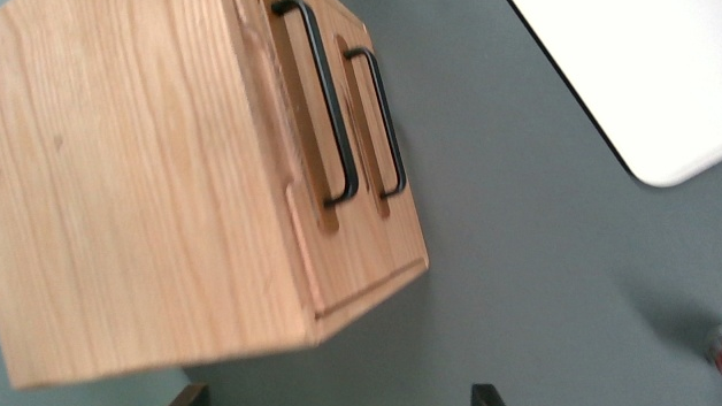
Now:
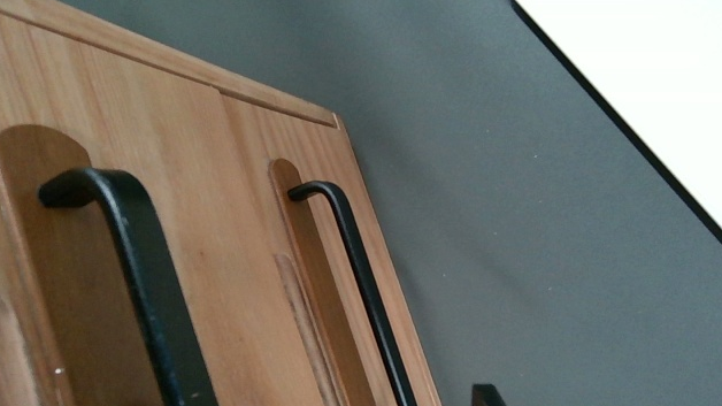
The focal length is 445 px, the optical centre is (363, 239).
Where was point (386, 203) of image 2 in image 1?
[392, 86]
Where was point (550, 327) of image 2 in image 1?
[486, 163]
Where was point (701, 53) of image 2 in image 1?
out of view
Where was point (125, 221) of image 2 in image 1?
[309, 15]
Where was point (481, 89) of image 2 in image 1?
[456, 13]
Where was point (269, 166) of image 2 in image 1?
[334, 37]
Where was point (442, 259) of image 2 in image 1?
[424, 122]
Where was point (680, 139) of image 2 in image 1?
[565, 48]
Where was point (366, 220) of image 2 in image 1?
hidden
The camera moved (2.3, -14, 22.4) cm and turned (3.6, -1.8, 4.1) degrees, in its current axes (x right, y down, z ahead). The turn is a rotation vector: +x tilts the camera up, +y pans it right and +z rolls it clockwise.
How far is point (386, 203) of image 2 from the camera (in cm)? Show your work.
Match in image 1: (392, 86)
Lens distortion: small
Corrected for the turn = (392, 86) rotated by (-3.6, 1.8, -4.1) degrees = (396, 114)
Parallax in y = 114 - 203 = -89 px
Pixels from centre = 114 - 239 = -125 px
Depth = (focal length * move down - pixels from centre * move ahead) / parallax = (445 * (-14) - (-125) * 22.4) / (-89) = (-6230 - (-2800)) / (-89) = -3430 / (-89) = 38.5 cm
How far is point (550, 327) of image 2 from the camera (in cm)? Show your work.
Match in image 1: (486, 163)
Lens distortion: small
Corrected for the turn = (486, 163) rotated by (-3.6, 1.8, -4.1) degrees = (495, 182)
Parallax in y = 182 - 327 = -145 px
Pixels from centre = 182 - 239 = -57 px
Depth = (focal length * move down - pixels from centre * move ahead) / parallax = (445 * (-14) - (-57) * 22.4) / (-145) = (-6230 - (-1276.8)) / (-145) = -4953.2 / (-145) = 34.2 cm
